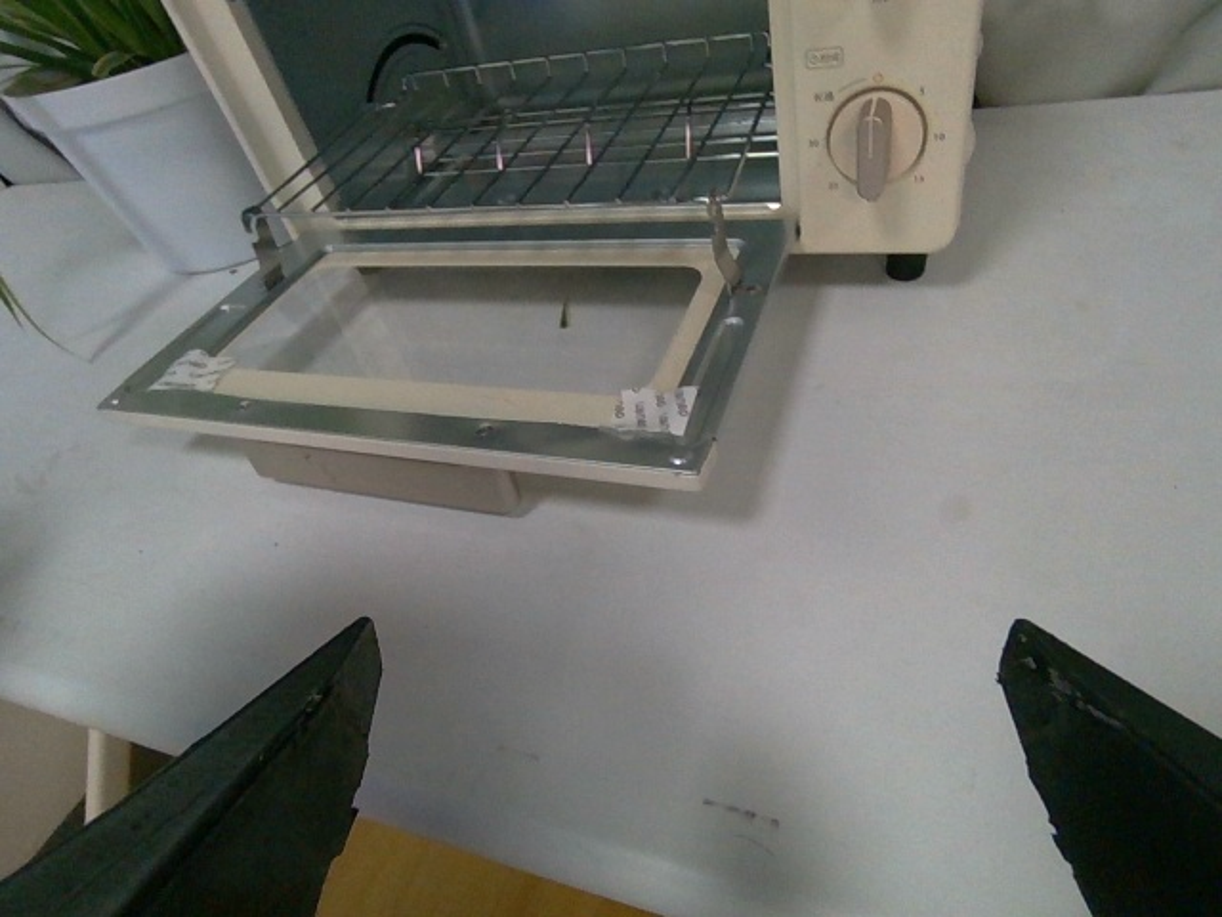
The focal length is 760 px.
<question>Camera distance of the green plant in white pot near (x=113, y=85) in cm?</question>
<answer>About 44.0 centimetres from the camera.</answer>
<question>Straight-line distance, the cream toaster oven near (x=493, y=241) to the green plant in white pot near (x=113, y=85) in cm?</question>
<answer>Roughly 26.4 centimetres in a straight line.</answer>
